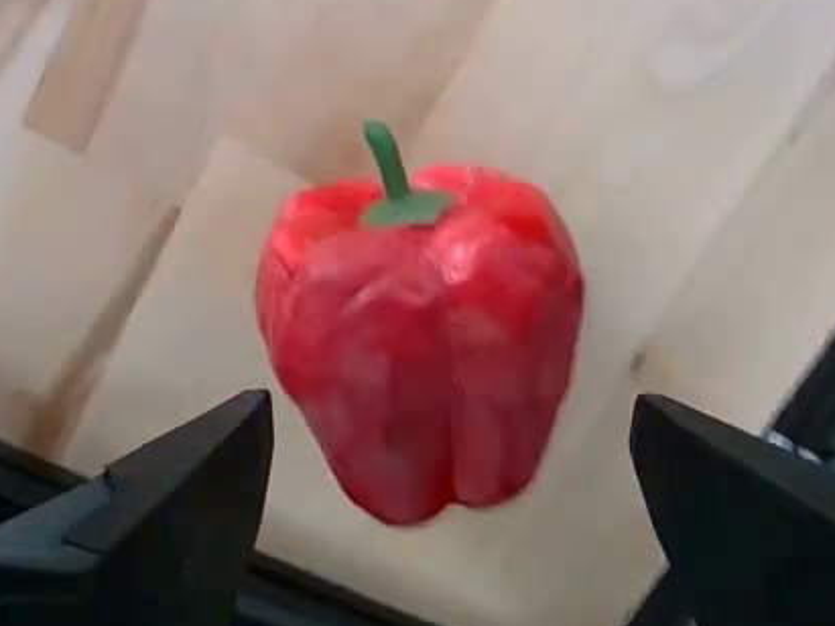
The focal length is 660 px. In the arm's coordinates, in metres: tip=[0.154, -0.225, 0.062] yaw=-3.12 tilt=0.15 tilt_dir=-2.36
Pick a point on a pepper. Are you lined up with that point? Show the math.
Pepper: at (423, 336)
Spot straight below the gripper: (448, 386)
Offset right in the picture ≈ -0.005 m
Offset up in the picture ≈ 0.010 m
Picture right, in the arm's axes = (cos(yaw), sin(yaw)) = (cos(-3.12), sin(-3.12)) = (-1.000, -0.022)
Picture up, in the arm's axes = (-sin(yaw), cos(yaw)) = (0.022, -1.000)
Move = offset right * picture right + offset up * picture up = -0.005 * (-1.000, -0.022) + 0.010 * (0.022, -1.000) = (0.005, -0.010) m
Target = tip + move = (0.154, -0.225) + (0.005, -0.010) = (0.159, -0.235) m
Length of the move = sqrt(0.005^2 + (-0.010)^2) = 0.011 m
Lined up (within 0.02 m)? 0.011 < 0.02, so yes
